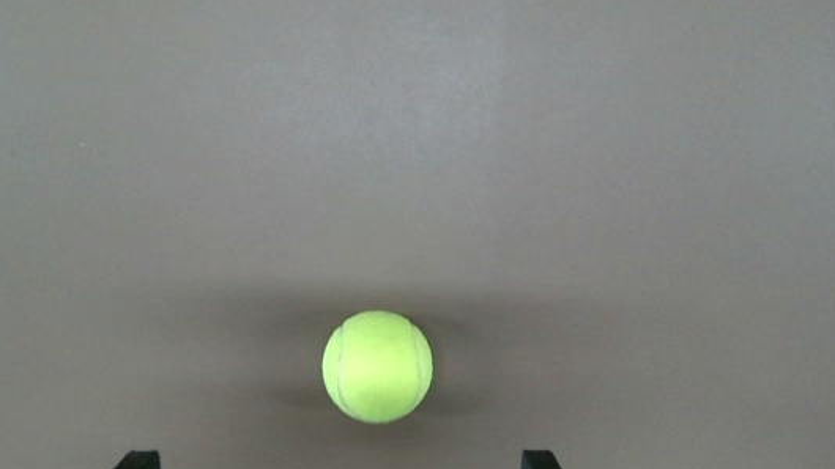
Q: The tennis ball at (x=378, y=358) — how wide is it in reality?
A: Roughly 6cm.
